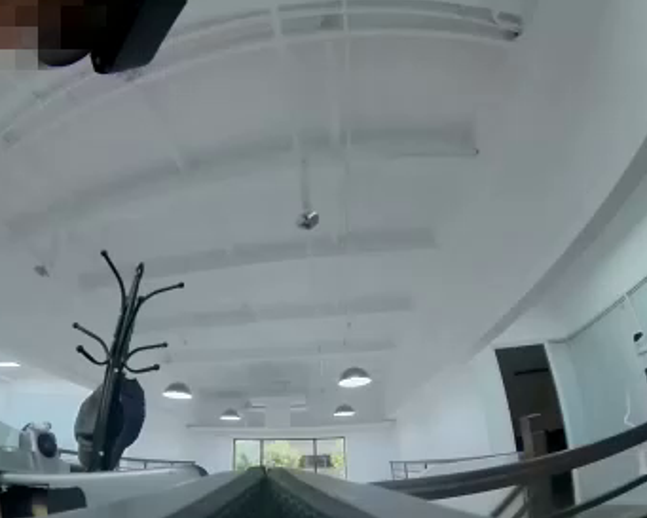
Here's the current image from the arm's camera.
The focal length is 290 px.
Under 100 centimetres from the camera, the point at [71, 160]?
No
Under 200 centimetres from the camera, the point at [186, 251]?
No
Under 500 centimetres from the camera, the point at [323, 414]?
No
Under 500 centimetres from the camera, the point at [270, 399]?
No
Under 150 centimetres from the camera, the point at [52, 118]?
No
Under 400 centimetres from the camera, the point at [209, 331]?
No
